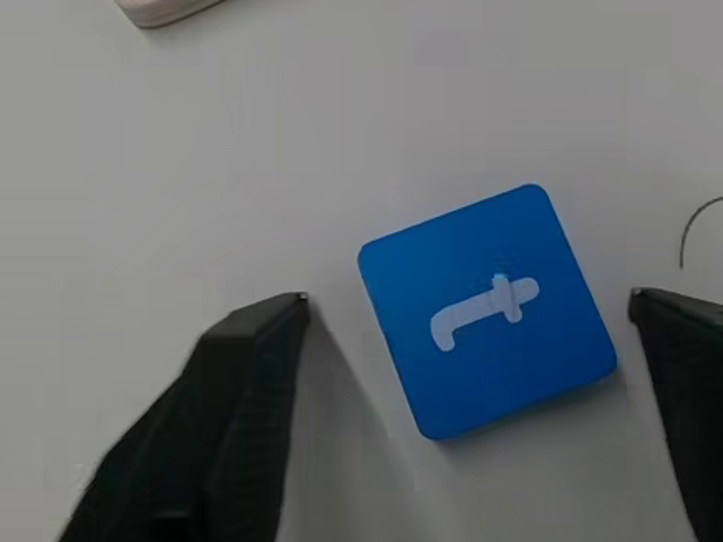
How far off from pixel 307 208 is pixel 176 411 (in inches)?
1.99

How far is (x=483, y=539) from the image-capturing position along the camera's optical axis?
0.10 m

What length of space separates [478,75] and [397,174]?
0.02 metres

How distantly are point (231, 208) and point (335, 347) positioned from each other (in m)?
0.03

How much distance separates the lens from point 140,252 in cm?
11.4

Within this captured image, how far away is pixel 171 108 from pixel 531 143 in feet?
0.21

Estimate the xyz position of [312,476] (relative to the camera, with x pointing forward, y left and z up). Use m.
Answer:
(0.101, 0.007, -0.031)

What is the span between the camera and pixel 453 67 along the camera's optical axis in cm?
11.7

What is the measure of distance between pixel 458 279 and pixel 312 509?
0.134ft

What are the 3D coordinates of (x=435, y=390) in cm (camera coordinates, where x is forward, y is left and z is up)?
(9.3, -1.1, -1.7)

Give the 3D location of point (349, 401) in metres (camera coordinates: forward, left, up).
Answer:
(0.103, 0.002, -0.020)

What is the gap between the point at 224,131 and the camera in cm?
11.9

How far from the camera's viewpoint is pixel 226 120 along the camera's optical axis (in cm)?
12.0

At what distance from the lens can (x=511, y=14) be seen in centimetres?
11.9

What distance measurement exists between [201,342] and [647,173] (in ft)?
0.26

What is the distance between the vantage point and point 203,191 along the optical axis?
116 mm

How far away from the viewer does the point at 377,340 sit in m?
0.10

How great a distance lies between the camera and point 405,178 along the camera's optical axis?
0.11 metres
